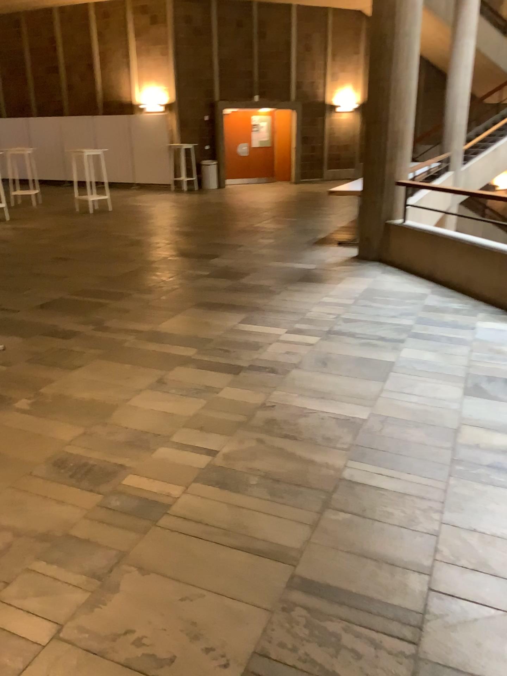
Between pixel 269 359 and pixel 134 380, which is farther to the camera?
pixel 269 359

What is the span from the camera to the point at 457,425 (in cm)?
297

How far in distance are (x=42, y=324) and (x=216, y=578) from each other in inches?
129

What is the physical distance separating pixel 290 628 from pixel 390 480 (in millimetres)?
932

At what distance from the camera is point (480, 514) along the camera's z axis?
2295 mm

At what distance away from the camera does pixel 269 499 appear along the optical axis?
2.39m

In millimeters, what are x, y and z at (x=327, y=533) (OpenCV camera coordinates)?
(285, 771, 2186)

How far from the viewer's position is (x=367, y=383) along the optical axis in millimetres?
3455

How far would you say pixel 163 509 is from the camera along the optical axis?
234 centimetres

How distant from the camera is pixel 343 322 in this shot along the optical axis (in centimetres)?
453

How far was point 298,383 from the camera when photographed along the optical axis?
137 inches

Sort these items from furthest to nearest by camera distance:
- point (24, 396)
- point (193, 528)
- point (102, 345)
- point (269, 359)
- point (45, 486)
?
1. point (102, 345)
2. point (269, 359)
3. point (24, 396)
4. point (45, 486)
5. point (193, 528)

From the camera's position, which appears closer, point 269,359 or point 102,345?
point 269,359

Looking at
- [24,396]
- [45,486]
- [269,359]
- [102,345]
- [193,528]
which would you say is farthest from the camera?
[102,345]

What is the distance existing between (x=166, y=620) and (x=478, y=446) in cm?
175

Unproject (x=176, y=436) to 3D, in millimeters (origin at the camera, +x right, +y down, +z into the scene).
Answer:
(-403, 517, 2904)

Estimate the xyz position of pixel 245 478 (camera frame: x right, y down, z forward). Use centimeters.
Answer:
(-4, 64, 254)

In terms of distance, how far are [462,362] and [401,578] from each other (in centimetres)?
212

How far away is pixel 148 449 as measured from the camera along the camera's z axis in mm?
2787

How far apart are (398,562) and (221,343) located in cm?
236

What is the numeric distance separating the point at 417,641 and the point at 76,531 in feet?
4.31

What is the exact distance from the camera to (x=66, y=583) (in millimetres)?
1956
